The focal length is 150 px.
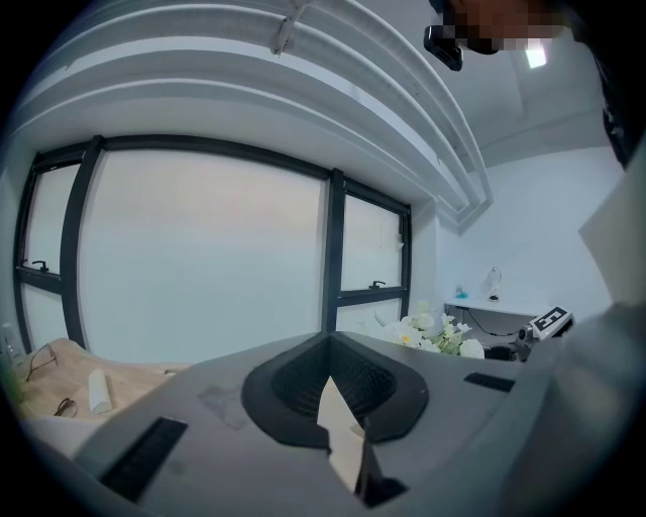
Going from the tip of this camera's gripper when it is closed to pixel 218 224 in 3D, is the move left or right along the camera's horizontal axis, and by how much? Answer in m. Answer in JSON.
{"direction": "left", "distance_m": 0.547}

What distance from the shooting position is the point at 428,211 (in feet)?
4.07

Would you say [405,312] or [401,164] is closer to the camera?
[401,164]

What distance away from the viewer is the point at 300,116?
1.798 ft

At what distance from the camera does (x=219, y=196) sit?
67.8 cm

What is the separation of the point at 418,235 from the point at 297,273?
1.19 metres

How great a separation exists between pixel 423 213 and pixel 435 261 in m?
0.47

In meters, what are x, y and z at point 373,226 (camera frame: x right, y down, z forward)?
(0.403, -0.254, 1.191)

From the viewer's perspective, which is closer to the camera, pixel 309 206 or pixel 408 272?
pixel 309 206

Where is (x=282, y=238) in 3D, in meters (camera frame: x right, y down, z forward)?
(-0.242, -0.110, 0.856)

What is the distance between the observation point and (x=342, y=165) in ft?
2.92

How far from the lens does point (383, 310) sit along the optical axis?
4.059 ft

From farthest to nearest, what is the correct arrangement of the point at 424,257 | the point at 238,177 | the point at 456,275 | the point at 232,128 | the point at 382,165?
1. the point at 456,275
2. the point at 424,257
3. the point at 382,165
4. the point at 238,177
5. the point at 232,128

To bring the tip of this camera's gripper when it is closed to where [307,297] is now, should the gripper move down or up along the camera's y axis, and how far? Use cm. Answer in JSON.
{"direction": "down", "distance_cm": 19.3}

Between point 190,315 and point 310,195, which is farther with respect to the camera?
point 310,195

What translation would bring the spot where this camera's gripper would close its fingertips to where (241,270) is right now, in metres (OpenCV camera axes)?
(-0.439, 0.011, 0.630)

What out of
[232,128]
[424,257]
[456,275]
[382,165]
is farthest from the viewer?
[456,275]

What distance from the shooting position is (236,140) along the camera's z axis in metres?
0.64

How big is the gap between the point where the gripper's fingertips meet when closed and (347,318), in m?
1.01

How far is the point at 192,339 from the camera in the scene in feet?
1.93

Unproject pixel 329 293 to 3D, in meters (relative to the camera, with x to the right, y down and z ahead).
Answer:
(0.032, 0.219, 0.925)

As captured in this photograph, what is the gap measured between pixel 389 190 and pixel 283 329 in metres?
1.30

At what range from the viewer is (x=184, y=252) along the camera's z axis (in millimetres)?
592

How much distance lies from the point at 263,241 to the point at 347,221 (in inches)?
22.85

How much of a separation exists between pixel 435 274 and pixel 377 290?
58.0 cm

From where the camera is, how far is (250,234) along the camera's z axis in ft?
2.51

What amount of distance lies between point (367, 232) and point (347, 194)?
13.12 inches
